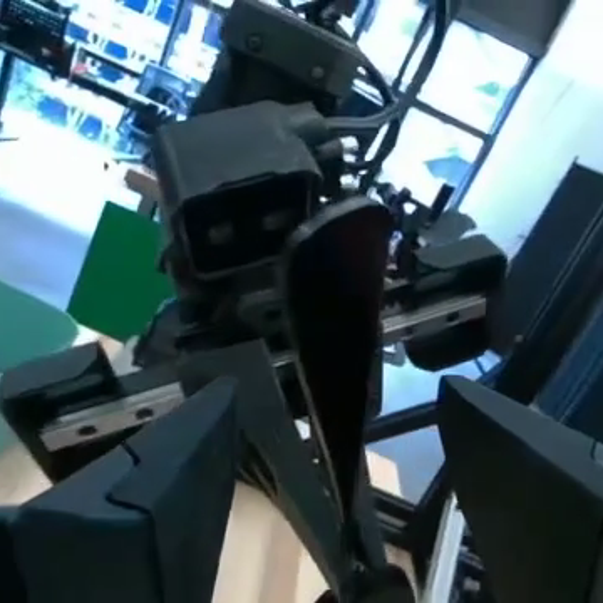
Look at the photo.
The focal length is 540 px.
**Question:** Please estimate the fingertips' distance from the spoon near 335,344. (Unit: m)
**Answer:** 0.020 m

